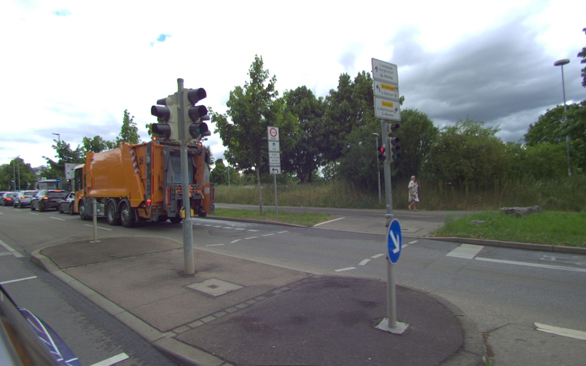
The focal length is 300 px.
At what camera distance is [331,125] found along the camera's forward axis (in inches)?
880

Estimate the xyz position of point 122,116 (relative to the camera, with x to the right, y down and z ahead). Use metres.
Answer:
(-14.09, -5.43, 25.92)

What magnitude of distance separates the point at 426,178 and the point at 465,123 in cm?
345

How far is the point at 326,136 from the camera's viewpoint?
23099mm

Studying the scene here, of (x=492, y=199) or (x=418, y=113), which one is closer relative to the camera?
(x=492, y=199)

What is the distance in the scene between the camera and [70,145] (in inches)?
1377

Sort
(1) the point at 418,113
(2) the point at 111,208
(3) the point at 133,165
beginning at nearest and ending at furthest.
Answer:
(3) the point at 133,165 → (2) the point at 111,208 → (1) the point at 418,113

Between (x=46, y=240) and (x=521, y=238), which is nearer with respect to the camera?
(x=521, y=238)

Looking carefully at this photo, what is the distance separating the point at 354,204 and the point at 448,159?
17.5 ft

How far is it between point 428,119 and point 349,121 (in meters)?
6.88

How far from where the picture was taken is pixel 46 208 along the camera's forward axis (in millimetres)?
21986

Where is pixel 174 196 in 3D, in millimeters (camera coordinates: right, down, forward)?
(-3982, 503, 10613)

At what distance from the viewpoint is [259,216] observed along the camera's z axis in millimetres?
14901

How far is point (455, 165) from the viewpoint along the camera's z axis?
49.9ft

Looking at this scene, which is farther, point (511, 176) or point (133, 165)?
point (511, 176)

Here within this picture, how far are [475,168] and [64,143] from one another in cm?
4056

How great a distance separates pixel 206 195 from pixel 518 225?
10097 mm

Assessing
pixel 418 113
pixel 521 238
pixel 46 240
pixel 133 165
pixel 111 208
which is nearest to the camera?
pixel 521 238

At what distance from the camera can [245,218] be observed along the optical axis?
13.8 metres

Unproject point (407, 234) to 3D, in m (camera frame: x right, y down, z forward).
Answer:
(3.52, 1.51, 8.97)

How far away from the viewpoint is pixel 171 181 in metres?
11.4

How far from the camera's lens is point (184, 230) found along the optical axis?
11.1 m

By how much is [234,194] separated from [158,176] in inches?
548
